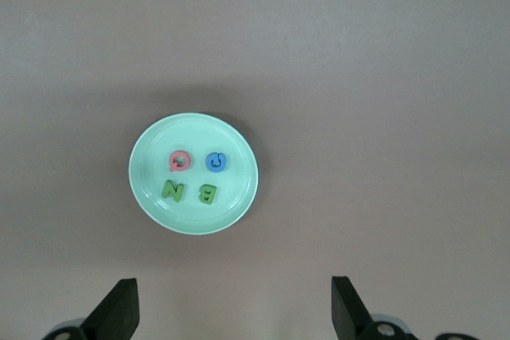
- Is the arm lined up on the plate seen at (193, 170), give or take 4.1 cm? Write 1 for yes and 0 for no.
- 0
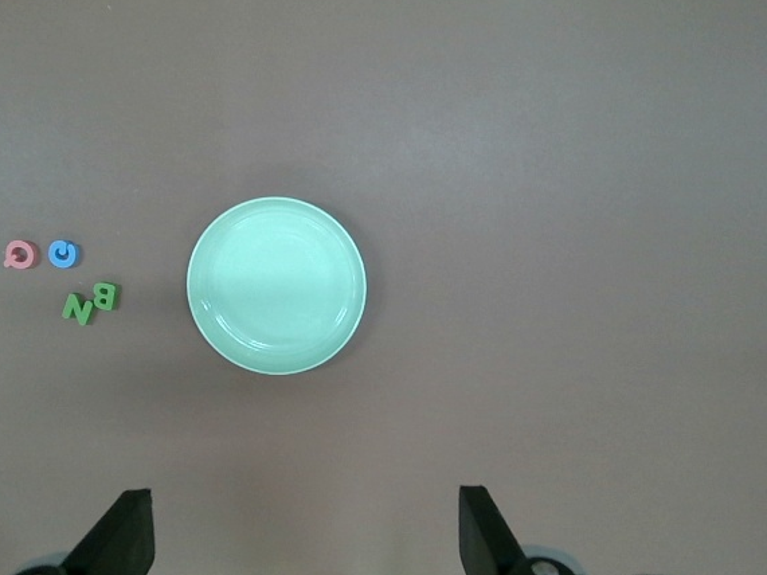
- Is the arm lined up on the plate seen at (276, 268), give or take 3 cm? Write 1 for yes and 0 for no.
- 0
